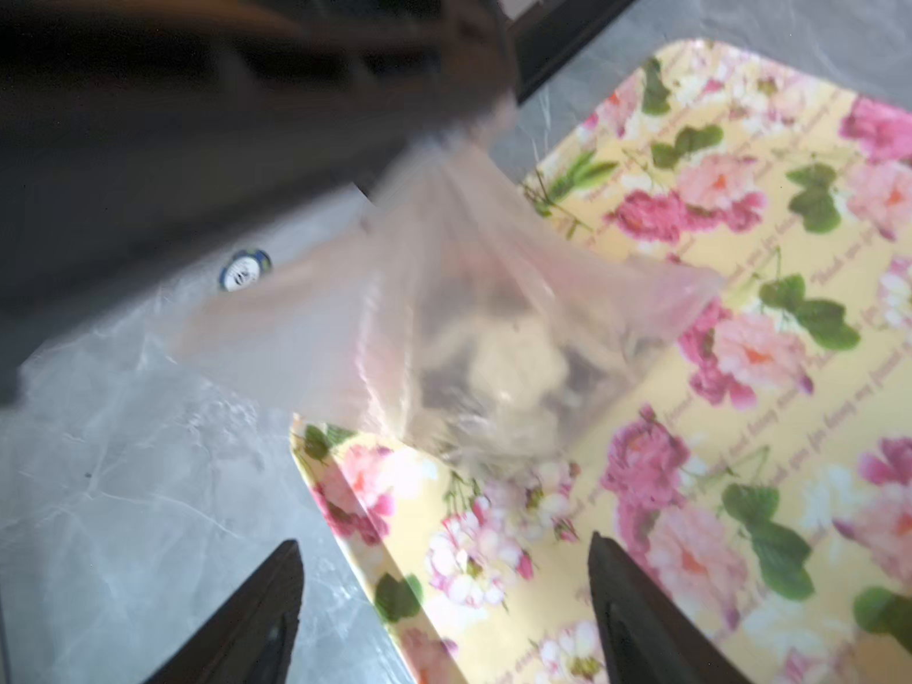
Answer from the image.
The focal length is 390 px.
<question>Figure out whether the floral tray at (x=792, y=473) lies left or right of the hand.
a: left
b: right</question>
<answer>b</answer>
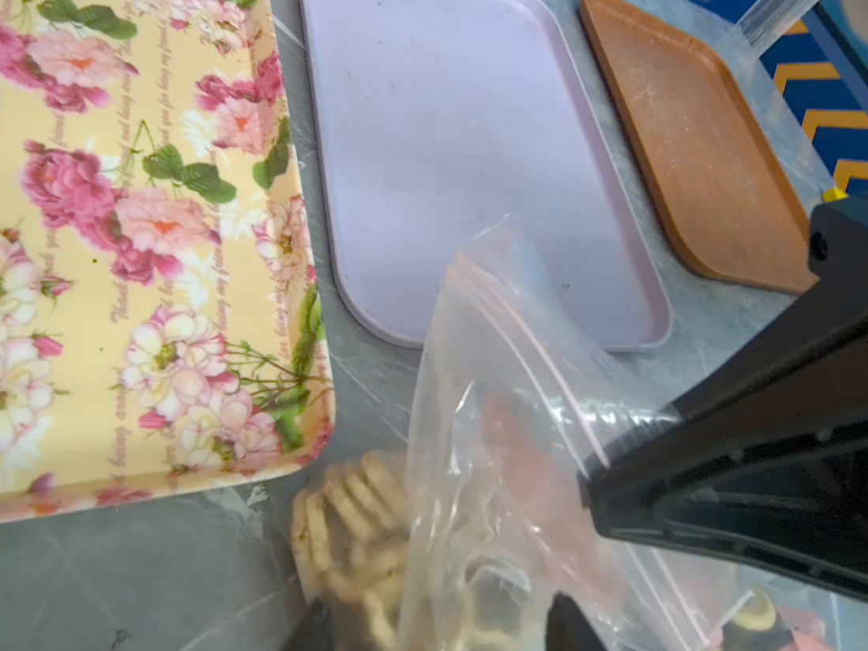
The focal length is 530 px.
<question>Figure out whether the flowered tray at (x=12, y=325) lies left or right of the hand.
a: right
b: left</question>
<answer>b</answer>
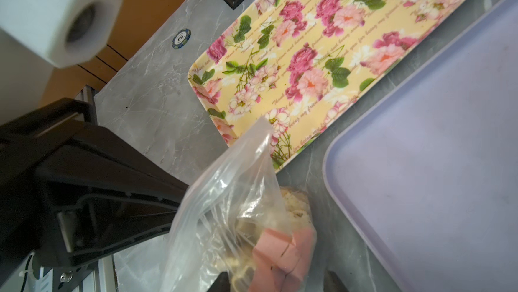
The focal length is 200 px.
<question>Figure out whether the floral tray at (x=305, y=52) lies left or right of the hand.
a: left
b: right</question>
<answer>b</answer>
